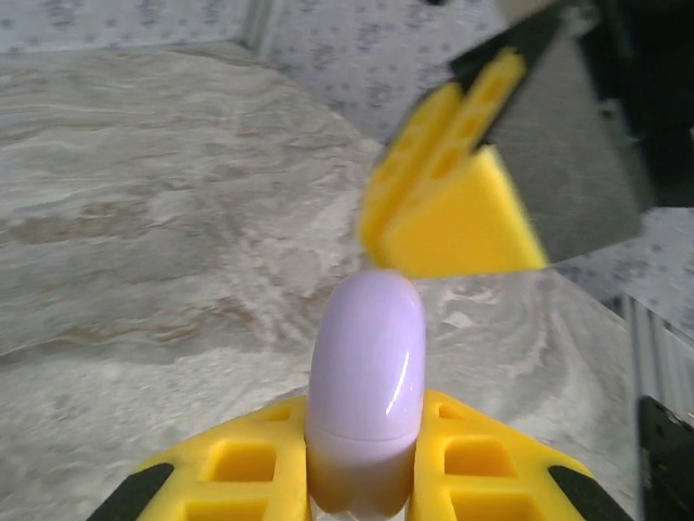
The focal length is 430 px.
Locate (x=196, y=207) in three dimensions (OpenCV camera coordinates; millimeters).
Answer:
(-140, -48, 381)

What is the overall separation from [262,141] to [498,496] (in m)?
0.494

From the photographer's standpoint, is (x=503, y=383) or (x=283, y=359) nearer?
(x=283, y=359)

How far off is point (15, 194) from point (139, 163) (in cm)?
10.3

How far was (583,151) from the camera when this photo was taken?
10.5cm

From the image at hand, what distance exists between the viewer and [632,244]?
605mm

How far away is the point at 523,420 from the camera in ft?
1.213

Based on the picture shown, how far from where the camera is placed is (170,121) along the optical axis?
455 millimetres

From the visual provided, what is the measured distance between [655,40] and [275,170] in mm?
398

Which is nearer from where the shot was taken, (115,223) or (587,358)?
(115,223)

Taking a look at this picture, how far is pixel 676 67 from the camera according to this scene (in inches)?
4.12

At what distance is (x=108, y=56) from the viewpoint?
492 mm

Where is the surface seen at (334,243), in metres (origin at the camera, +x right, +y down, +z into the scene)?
(-0.018, -0.018, 0.428)

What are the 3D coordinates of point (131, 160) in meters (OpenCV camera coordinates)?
(-0.203, -0.093, 0.388)

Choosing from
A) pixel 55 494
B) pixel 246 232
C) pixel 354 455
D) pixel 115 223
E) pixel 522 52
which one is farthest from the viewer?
pixel 246 232

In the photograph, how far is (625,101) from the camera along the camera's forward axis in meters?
0.116

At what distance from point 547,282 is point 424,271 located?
0.498m

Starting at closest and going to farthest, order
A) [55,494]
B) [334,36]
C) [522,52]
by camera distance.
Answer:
[522,52] < [55,494] < [334,36]

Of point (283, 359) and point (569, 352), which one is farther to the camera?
point (569, 352)

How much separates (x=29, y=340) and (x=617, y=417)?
19.87 inches

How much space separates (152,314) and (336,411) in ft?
0.868

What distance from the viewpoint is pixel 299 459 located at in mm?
64

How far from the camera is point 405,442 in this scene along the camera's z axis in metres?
0.067
